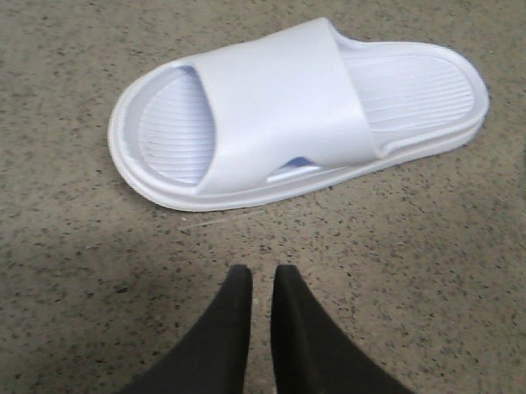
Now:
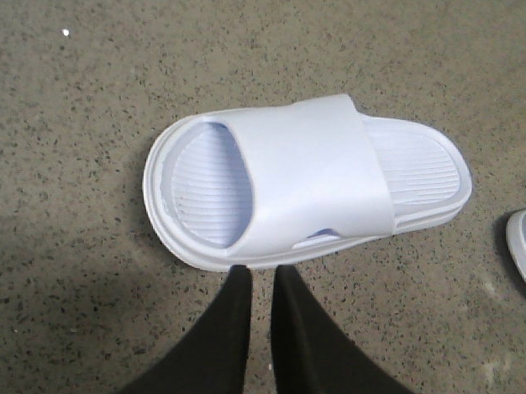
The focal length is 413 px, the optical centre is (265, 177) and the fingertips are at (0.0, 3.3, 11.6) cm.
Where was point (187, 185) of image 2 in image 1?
[158, 130]
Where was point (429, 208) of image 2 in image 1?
[433, 131]
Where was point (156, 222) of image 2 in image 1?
[121, 165]
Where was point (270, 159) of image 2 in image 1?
[235, 93]
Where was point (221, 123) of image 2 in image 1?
[190, 65]
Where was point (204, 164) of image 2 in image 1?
[178, 109]
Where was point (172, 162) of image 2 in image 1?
[139, 109]
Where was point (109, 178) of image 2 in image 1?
[90, 134]
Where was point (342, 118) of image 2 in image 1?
[315, 44]
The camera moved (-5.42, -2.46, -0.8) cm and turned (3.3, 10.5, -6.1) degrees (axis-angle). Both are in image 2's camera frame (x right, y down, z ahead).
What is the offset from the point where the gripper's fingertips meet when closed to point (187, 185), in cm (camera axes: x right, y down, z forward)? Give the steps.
Same point in image 1: (158, 130)
Lens distortion: small
With the camera's turn undone = (158, 130) rotated by (-3.3, -10.5, 6.1) degrees = (78, 136)
Parallax in x = 78 - 187 = -109 px
Pixels from centre = 78 - 265 = -187 px
Depth = (focal length × move right - pixels from centre × move ahead) / parallax = (413 × (-5.42) - (-187) × (-0.8)) / (-109) = (-2238.46 - 149.6) / (-109) = -2388.06 / (-109) = 21.9 cm
Right of the camera = (x - centre x) × depth / focal length = (187 - 265) × 21.9 / 413 = -4.1 cm
Down from the camera = (y - centre y) × depth / focal length = (185 - 177) × 21.9 / 413 = 0.4 cm
From the fingertips = (right, down, depth) - fingertips = (-4.1, 0.4, 21.9) - (0.0, 3.3, 11.6) = (-4.1, -2.9, 10.3) cm
Between the fingers? no
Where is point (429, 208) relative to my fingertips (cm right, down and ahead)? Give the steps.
Same point in image 1: (433, 131)
Lens distortion: small
With the camera's turn undone = (433, 131) rotated by (-3.3, -10.5, 6.1) degrees = (352, 170)
Parallax in x = 352 - 429 = -77 px
Pixels from centre = 352 - 265 = 87 px
Depth = (focal length × move right - pixels from centre × move ahead) / parallax = (413 × (-5.42) - 87 × (-0.8)) / (-77) = (-2238.46 - (-69.6)) / (-77) = -2168.86 / (-77) = 28.2 cm
Right of the camera = (x - centre x) × depth / focal length = (429 - 265) × 28.2 / 413 = 11.2 cm
Down from the camera = (y - centre y) × depth / focal length = (208 - 177) × 28.2 / 413 = 2.1 cm
From the fingertips = (right, down, depth) - fingertips = (11.2, 2.1, 28.2) - (0.0, 3.3, 11.6) = (11.2, -1.2, 16.6) cm
Between the fingers? no
